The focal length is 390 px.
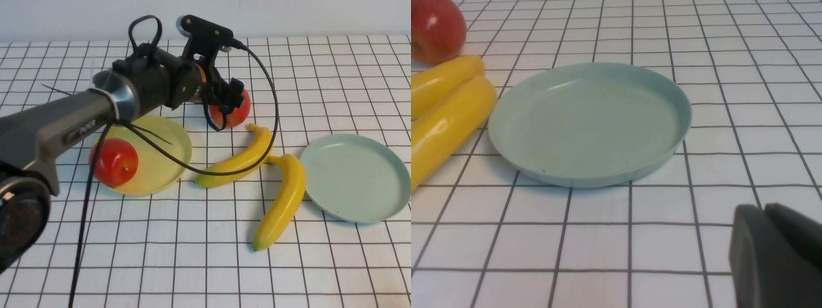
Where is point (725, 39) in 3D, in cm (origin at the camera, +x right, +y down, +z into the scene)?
(15.0, -16.8, 53.4)

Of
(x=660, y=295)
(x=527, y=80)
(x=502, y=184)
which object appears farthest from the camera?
(x=527, y=80)

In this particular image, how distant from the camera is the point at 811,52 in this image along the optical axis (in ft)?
1.622

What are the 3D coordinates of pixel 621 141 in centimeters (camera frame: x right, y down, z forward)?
(0.6, -1.9, 36.7)

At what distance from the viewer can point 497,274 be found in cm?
27.0

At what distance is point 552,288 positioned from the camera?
0.260 metres

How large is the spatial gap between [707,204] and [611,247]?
86mm

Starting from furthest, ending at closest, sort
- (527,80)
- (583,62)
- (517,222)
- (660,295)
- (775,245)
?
(583,62) > (527,80) > (517,222) > (660,295) > (775,245)

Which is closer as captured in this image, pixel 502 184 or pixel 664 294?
pixel 664 294

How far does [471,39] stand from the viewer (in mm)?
571

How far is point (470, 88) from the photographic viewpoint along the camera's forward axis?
367 mm

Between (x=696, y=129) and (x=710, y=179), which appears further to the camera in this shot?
(x=696, y=129)

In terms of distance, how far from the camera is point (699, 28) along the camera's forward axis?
1.855 ft

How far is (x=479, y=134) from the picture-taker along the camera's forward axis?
0.391 meters

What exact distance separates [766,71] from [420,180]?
38.5 centimetres

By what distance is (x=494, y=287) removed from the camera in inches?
10.33

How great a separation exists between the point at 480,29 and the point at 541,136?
313 millimetres

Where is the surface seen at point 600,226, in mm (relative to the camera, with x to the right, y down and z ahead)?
(-11, 49, 297)

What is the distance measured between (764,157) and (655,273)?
158mm

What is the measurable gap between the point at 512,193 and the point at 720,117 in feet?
0.718

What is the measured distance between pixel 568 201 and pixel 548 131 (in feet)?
0.310

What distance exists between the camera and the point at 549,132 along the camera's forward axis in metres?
0.383
